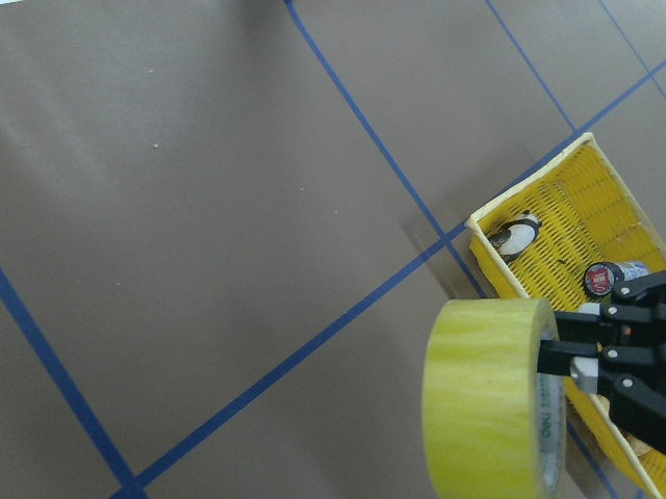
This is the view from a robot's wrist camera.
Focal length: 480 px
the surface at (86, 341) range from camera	36.6 centimetres
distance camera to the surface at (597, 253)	70.2 centimetres
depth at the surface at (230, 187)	46.7 centimetres
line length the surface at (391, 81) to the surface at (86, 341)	47.0 centimetres
